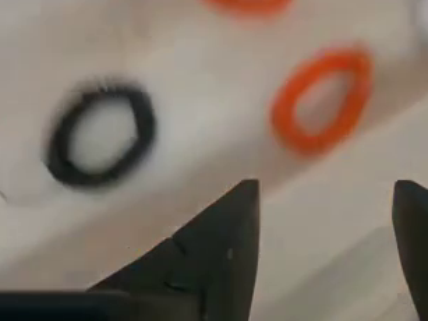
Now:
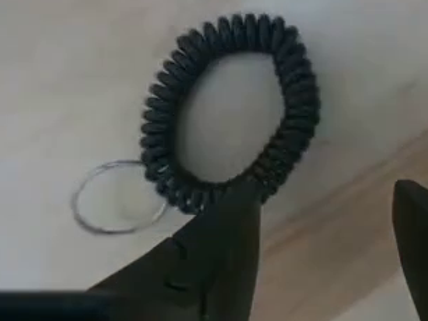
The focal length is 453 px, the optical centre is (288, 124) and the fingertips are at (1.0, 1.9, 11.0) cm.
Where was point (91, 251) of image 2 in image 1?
[3, 216]
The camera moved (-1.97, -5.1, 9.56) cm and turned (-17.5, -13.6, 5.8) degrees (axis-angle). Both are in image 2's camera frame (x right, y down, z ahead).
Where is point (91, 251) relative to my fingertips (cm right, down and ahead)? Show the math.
Match in image 1: (3, 216)
Lens distortion: small
Corrected for the turn = (3, 216) rotated by (17.5, 13.6, -5.8) degrees = (143, 93)
Parallax in y = 93 − 251 = -158 px
Pixels from centre = 93 − 124 = -31 px
Depth = (focal length × move down − pixels from centre × move ahead) ÷ parallax = (453 × (-5.1) − (-31) × 9.56) ÷ (-158) = (-2310.3 − (-296.36)) ÷ (-158) = -2013.94 ÷ (-158) = 12.7 cm
Right of the camera = (x − centre x) × depth ÷ focal length = (91 − 288) × 12.7 ÷ 453 = -5.5 cm
Down from the camera = (y − centre y) × depth ÷ focal length = (251 − 124) × 12.7 ÷ 453 = 3.6 cm
From the fingertips = (right, down, depth) − fingertips = (-5.5, 3.6, 12.7) − (1.0, 1.9, 11.0) = (-6.5, 1.7, 1.7) cm
If I closed now, would that point be between the fingertips? no
